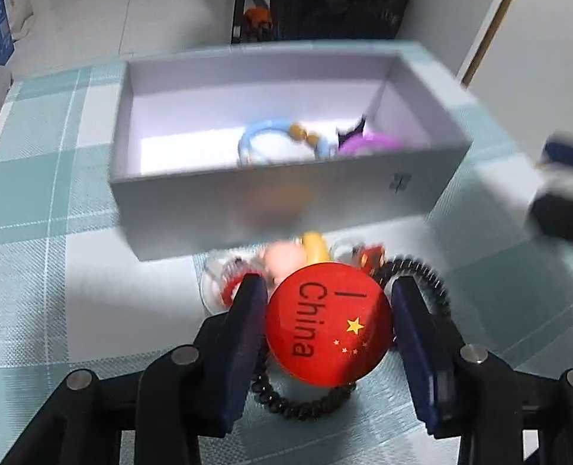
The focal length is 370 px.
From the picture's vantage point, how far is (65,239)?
0.18 m

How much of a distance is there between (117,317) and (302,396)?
96 mm

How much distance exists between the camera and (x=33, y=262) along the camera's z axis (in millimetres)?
170

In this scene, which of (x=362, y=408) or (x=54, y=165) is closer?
(x=362, y=408)

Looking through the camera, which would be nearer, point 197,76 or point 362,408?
point 362,408

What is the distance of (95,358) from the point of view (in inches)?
5.94

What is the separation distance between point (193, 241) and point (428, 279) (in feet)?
0.41

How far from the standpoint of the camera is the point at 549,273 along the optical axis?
0.676ft

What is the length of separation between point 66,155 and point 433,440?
10.90 inches

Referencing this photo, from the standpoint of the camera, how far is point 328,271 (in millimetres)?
122

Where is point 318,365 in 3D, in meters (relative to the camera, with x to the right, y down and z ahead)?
(0.009, 0.042, 0.109)

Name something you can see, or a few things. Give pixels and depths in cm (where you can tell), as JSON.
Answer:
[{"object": "blue ring", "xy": [269, 144]}, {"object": "grey open box", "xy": [280, 202], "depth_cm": 17.2}, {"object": "purple ring", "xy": [369, 144]}, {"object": "black spiral hair tie", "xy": [305, 404]}, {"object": "round red badge", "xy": [328, 332], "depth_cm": 11.2}]

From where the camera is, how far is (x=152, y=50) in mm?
1028

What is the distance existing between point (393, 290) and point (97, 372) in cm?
13.8

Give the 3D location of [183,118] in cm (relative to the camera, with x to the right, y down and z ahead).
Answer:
(-6.9, -7.4, 22.7)

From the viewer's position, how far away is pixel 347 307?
116mm

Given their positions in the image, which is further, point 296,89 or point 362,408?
point 296,89

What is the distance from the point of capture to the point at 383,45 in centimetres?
35.1
